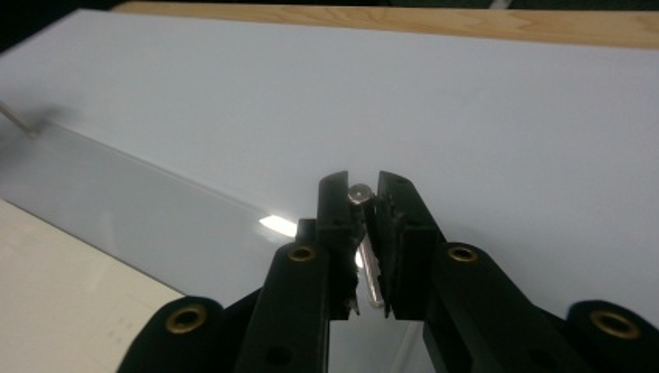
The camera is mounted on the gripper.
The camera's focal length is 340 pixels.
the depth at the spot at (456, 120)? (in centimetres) ~18.6 centimetres
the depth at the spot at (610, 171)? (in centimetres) ~14.8 centimetres
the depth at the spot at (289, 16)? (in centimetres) ~35.6 centimetres
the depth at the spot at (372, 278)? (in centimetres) ~8.8 centimetres
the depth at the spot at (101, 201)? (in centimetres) ~20.8 centimetres
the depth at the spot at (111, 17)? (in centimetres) ~42.6 centimetres
